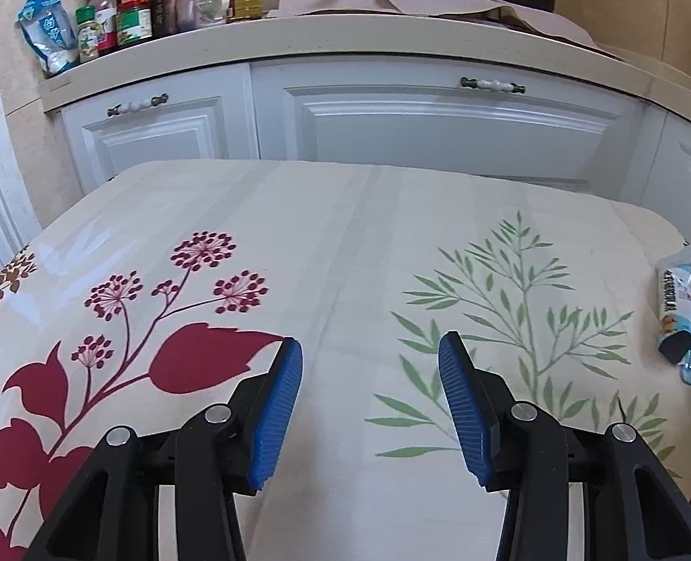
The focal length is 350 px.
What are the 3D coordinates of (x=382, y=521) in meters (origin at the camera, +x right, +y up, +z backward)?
(0.014, -0.103, -0.124)

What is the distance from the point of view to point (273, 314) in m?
0.220

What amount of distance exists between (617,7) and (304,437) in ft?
3.879

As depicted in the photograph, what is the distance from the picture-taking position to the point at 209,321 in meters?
0.215

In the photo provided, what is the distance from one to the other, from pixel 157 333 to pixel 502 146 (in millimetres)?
612

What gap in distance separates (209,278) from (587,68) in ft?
2.250

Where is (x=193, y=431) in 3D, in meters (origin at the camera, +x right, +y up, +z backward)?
(-0.036, -0.036, -0.072)

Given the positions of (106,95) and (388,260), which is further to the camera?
(106,95)

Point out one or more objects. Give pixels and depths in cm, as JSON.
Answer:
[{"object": "table", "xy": [342, 229], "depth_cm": 29.1}]

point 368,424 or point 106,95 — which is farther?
point 106,95

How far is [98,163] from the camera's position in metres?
0.517

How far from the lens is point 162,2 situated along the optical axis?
1.360 feet

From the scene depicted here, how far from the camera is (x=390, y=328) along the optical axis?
209 mm

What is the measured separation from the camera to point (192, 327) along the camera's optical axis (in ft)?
0.695

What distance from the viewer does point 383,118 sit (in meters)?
0.531

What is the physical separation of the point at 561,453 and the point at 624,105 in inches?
31.17

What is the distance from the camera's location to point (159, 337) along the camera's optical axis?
0.670 feet

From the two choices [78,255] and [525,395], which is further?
[78,255]
